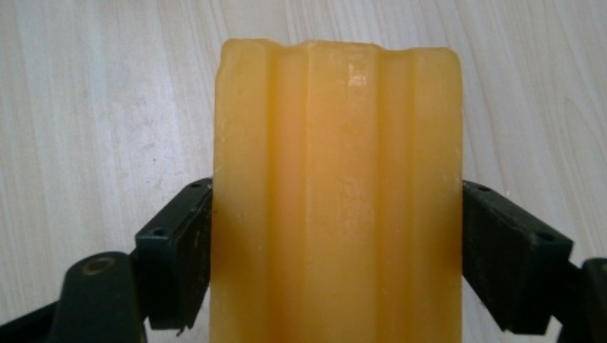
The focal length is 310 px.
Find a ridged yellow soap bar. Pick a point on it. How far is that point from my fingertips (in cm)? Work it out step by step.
Where the fingertips would meet: at (327, 195), depth ≈ 11.2 cm
Ridged yellow soap bar: at (337, 177), depth ≈ 8.1 cm
Forward = object depth − fingertip depth = 8.1 − 11.2 = -3.1 cm
Right of the fingertips ≈ 0.0 cm
Down from the fingertips ≈ -0.7 cm
Total distance = √(forward² + right² + down²) = √((-3.1)² + 0.0² + (-0.7)²) = 3.2 cm
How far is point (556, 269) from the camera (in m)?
0.064
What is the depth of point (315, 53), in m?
0.083
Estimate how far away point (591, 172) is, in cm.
18.1
